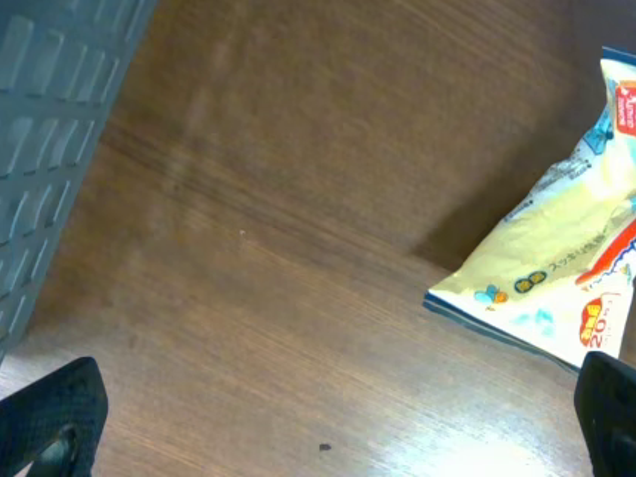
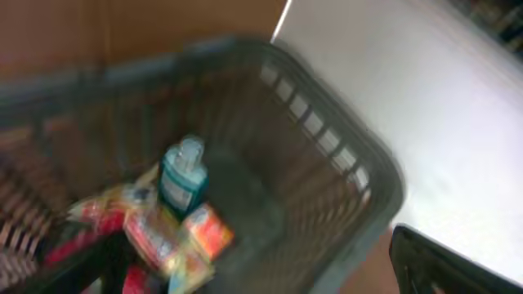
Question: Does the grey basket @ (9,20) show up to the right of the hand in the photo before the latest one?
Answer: nope

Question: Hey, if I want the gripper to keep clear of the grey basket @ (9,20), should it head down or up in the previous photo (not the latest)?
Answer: down

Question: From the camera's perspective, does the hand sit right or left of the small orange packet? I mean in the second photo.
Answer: right

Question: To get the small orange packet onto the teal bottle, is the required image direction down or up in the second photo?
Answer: up

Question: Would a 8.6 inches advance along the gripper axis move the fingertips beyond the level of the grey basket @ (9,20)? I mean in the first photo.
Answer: yep

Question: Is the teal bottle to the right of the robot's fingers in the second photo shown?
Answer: nope

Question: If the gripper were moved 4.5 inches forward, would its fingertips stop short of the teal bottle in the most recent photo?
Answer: yep

